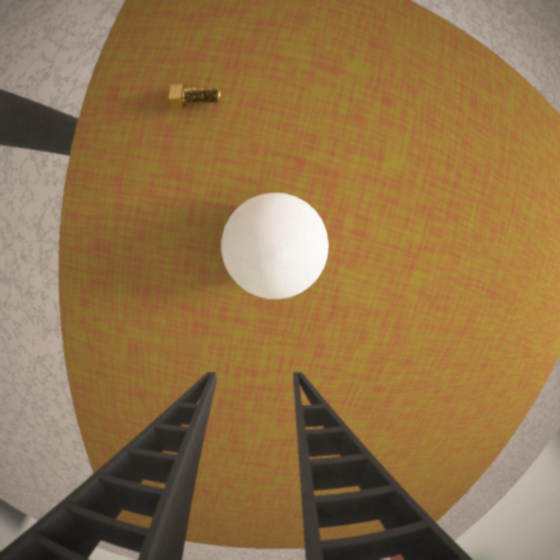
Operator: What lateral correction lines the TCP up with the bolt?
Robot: Left: 0.051 metres.
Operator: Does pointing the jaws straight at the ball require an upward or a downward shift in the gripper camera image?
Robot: Up.
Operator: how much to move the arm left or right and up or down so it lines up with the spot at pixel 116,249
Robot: Left: 0.119 metres; up: 0.032 metres.
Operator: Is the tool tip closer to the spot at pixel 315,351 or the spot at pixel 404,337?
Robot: The spot at pixel 315,351.
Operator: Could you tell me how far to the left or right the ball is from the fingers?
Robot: Right: 0.008 metres.
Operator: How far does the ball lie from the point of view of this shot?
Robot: 0.143 metres.
